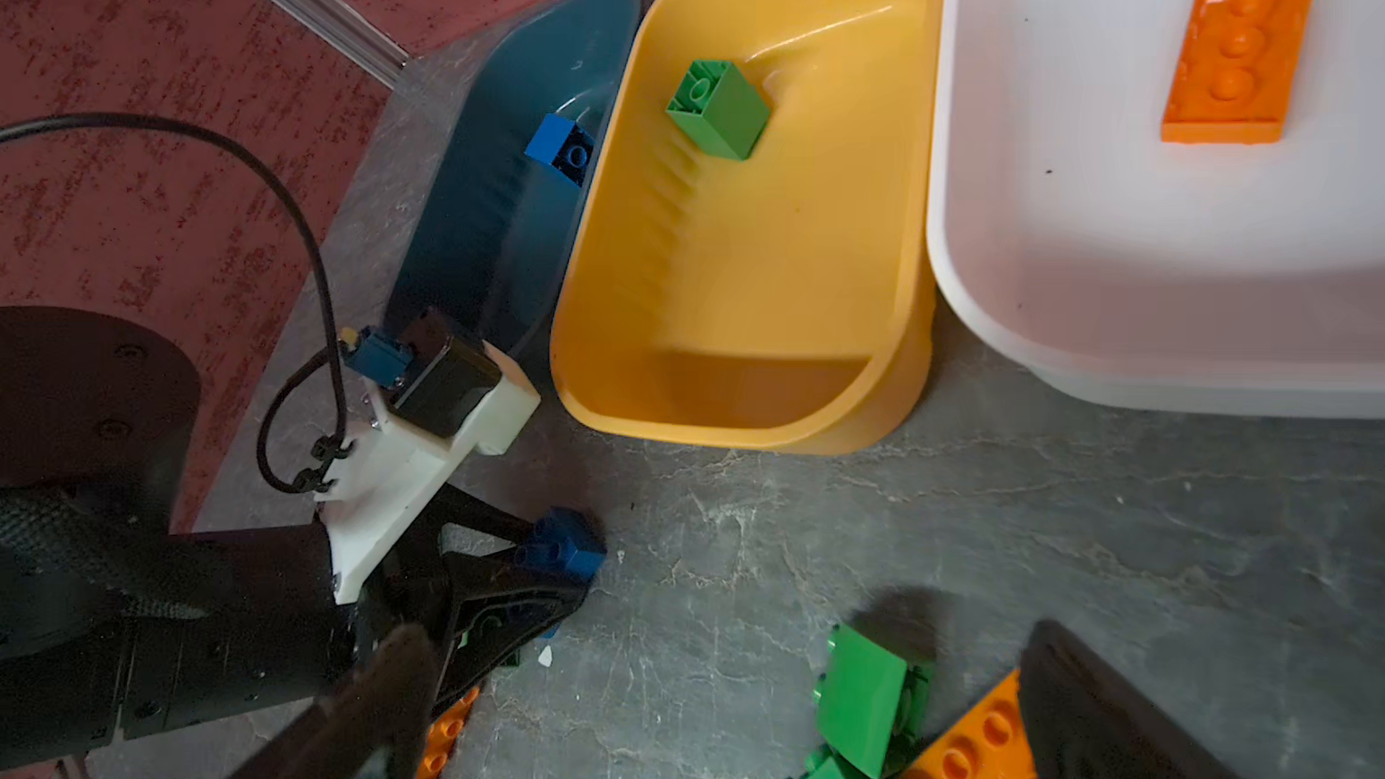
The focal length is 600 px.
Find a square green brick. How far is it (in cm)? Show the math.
Pixel: (719, 109)
Opposite edges: (680, 85), (762, 131)
Size in the image = √((762 - 680)² + (131 - 85)²) = 94 px
Real size ≈ 5.1 cm
Distance = focal length · real size / size in the image = 600 · 5.1 / 94 = 32.6 cm
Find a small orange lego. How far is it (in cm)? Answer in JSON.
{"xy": [1237, 64], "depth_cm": 20.1}
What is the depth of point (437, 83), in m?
0.65
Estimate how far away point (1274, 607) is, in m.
0.16
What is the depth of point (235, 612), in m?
0.19
